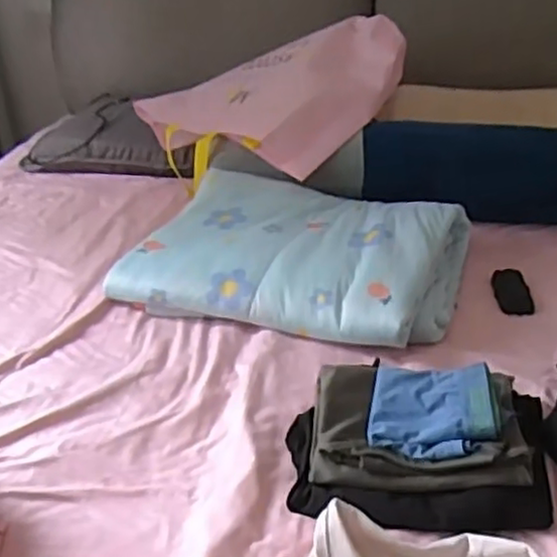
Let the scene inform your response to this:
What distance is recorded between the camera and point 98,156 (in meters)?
1.643

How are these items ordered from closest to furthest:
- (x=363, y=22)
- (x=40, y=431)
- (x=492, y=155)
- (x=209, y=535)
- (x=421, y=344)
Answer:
(x=209, y=535) → (x=40, y=431) → (x=421, y=344) → (x=492, y=155) → (x=363, y=22)

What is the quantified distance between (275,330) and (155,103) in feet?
2.362

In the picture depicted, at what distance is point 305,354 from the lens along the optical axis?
1.004 metres

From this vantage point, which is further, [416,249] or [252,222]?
[252,222]

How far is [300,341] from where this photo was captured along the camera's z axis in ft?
3.343

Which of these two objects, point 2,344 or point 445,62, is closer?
point 2,344

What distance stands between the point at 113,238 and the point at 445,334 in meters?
0.688

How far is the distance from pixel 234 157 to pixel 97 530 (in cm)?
76.4

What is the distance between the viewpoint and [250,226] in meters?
1.192

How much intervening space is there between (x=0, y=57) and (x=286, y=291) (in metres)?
1.579

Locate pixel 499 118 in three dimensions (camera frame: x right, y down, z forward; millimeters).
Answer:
(483, -351, 1530)

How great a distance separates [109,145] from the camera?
163.0 centimetres

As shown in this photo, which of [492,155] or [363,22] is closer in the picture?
[492,155]

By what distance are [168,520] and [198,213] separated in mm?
630

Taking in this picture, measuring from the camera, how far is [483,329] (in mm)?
1052

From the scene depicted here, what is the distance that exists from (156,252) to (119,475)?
1.446 ft

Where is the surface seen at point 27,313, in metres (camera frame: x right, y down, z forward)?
(-0.419, 0.059, 1.192)

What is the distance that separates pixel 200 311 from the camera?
1.083 meters

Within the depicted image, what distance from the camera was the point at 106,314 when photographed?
45.39 inches

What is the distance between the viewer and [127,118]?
1.608 meters

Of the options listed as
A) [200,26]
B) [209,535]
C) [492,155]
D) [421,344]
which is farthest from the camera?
[200,26]

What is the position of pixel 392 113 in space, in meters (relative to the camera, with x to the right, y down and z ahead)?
(0.271, -0.393, 1.669)
